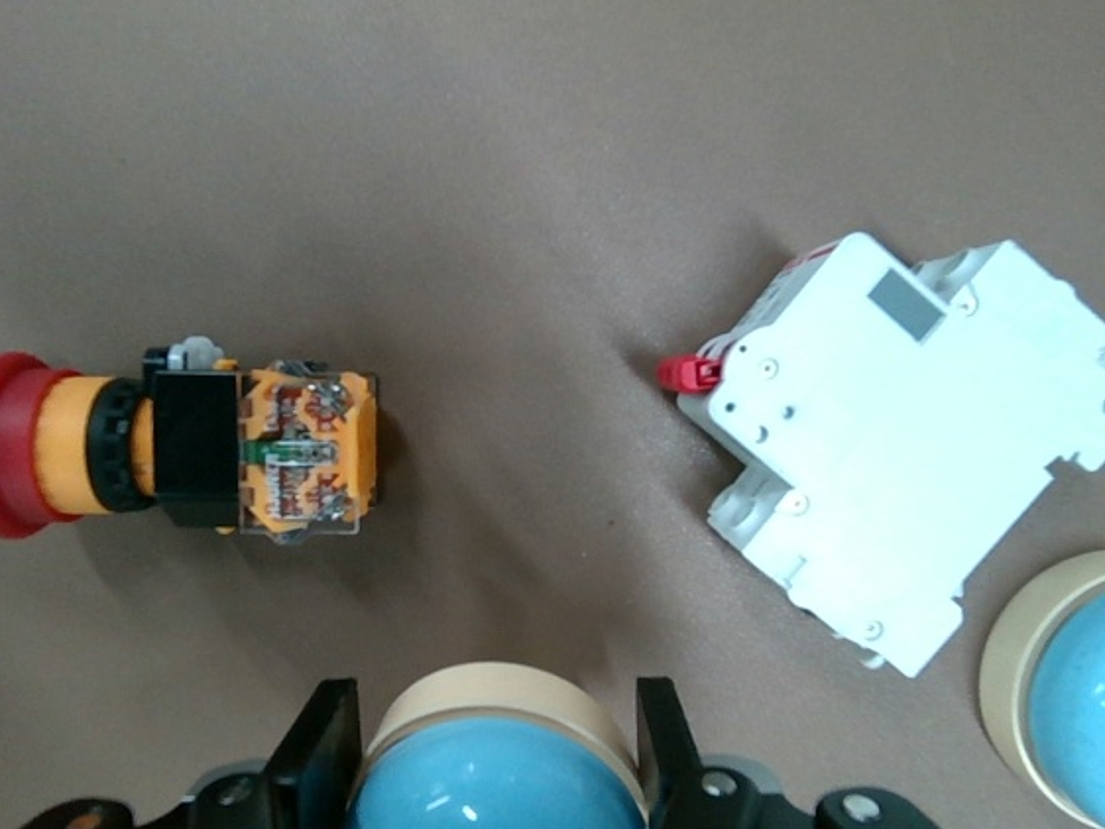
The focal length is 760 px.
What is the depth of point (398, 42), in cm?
16.9
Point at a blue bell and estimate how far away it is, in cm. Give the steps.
Pixel: (486, 796)
Opposite edges: (360, 782), (639, 782)
Span in the image = 639 − 360 = 279 px
Actual span ≈ 5.0 cm
Depth = focal length × actual span ÷ span in the image = 760 × 5.0 ÷ 279 = 13.6 cm
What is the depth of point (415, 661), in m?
0.181
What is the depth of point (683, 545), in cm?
17.9
